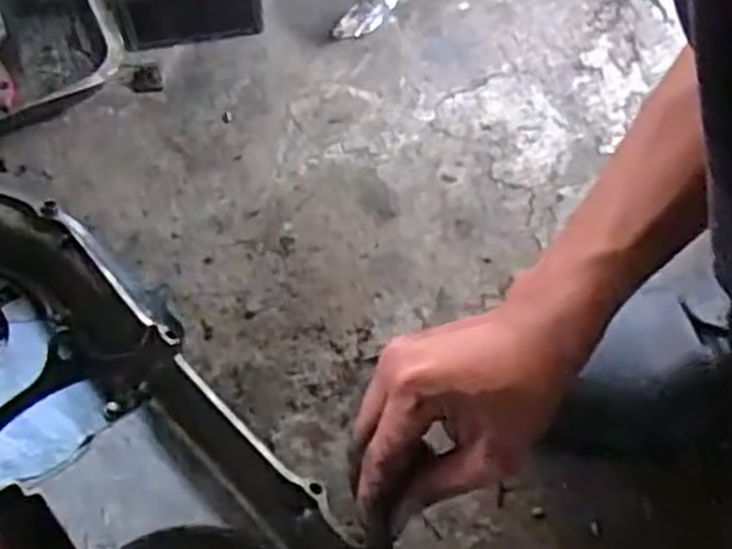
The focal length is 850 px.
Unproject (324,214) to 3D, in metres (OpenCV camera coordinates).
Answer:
(-0.029, -0.043, 0.592)

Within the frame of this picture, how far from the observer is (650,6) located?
666 mm

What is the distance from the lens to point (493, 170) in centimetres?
60.7

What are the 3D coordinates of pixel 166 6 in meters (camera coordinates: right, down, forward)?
(-0.148, -0.199, 0.600)

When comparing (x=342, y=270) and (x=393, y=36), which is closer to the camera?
(x=342, y=270)

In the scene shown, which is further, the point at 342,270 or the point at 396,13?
the point at 396,13

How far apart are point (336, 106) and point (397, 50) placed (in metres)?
0.075

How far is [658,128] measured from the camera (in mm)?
425

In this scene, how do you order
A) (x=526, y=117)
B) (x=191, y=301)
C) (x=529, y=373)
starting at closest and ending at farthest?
1. (x=529, y=373)
2. (x=191, y=301)
3. (x=526, y=117)

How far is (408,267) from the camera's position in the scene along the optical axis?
57.6 cm

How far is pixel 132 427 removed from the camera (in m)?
0.481

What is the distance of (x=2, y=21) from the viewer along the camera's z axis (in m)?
0.608

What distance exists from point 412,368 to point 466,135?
0.258m

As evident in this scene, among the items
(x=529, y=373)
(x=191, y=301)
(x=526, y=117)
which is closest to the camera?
(x=529, y=373)

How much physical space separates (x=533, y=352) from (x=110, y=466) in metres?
0.231

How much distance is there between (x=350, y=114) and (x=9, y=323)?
0.280 metres

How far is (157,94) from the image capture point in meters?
0.626

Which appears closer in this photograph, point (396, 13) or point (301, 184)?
point (301, 184)

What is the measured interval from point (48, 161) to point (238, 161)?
0.462 feet

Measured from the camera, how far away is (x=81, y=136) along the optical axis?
0.607m

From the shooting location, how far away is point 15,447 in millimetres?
463

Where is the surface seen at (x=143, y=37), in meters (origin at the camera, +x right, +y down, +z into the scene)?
(-0.171, -0.181, 0.621)

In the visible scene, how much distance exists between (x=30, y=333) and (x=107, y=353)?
0.053m
